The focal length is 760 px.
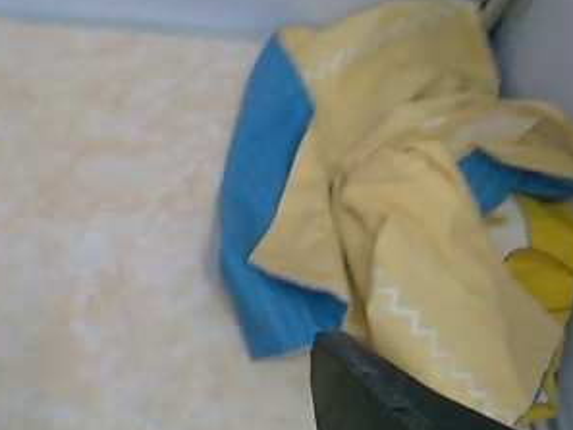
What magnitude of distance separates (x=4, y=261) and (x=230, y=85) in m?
0.25

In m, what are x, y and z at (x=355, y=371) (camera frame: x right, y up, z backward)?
(0.011, -0.025, -0.121)

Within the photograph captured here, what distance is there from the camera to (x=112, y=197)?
544 millimetres

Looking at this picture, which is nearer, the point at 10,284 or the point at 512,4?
the point at 10,284

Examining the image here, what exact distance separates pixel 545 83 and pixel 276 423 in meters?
0.37

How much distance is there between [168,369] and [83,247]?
107mm

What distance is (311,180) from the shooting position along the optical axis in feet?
1.87

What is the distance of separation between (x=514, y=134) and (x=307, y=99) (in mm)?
156

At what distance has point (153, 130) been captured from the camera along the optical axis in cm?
59.0

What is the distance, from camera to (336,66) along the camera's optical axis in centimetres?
65.8

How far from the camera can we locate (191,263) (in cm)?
53.0

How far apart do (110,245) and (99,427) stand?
132 mm

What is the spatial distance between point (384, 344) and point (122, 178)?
224 mm

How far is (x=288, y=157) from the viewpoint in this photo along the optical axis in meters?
0.59

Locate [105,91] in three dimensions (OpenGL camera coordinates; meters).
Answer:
(-0.147, 0.100, -0.602)

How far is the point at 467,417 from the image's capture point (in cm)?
10.3

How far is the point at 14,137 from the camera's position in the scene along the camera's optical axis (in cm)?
55.2

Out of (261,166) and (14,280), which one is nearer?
(14,280)

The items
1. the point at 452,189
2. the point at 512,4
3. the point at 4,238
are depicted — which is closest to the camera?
the point at 4,238

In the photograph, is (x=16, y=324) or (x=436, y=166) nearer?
(x=16, y=324)

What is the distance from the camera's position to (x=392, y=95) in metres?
0.64

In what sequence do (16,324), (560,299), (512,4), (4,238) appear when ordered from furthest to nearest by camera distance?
(512,4) > (560,299) > (4,238) > (16,324)

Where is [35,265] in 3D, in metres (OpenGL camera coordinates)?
(-0.171, -0.034, -0.496)
